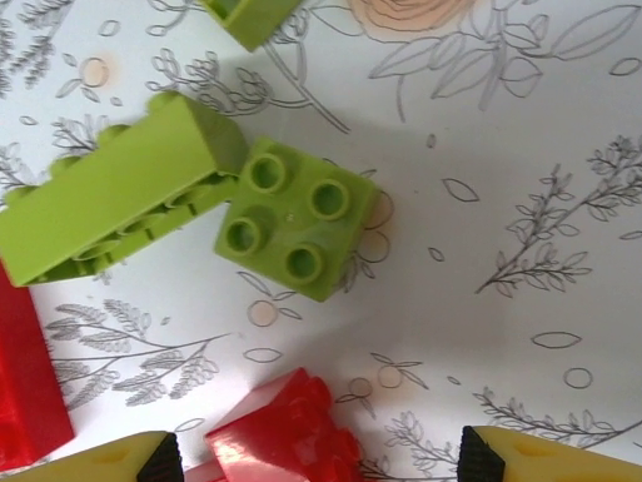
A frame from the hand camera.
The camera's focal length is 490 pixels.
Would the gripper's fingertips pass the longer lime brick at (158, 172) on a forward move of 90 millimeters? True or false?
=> true
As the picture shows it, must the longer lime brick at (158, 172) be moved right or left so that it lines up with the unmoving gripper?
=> right
